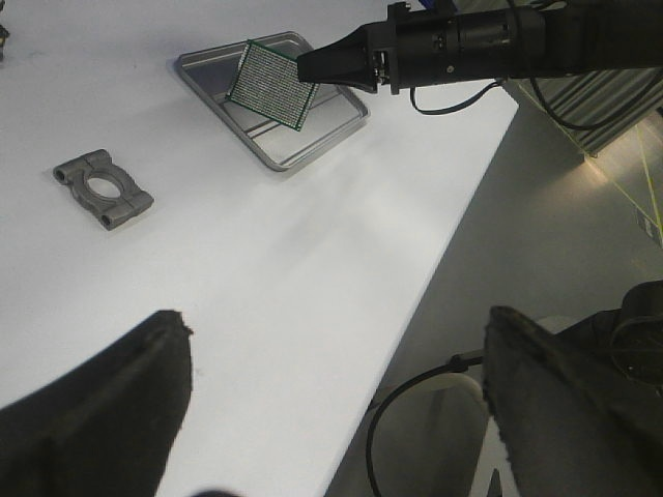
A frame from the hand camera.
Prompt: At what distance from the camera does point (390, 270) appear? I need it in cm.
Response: Roughly 50.0 centimetres.

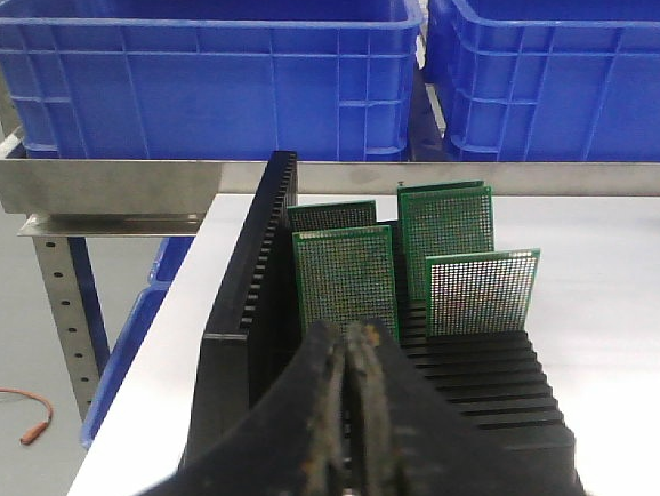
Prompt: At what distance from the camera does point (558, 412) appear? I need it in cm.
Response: Roughly 29.0 centimetres.

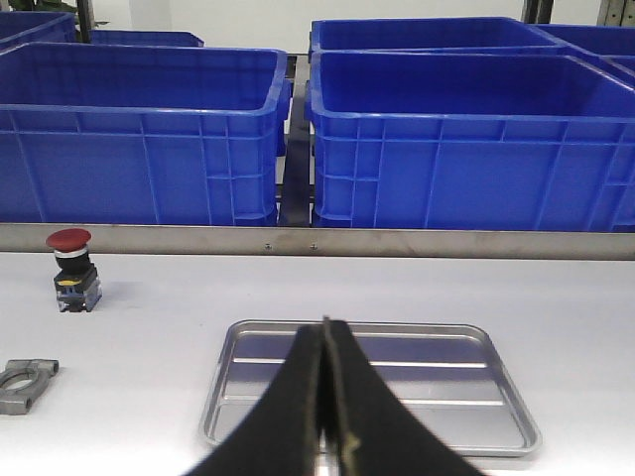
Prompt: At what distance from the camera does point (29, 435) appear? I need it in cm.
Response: Roughly 34.2 centimetres.

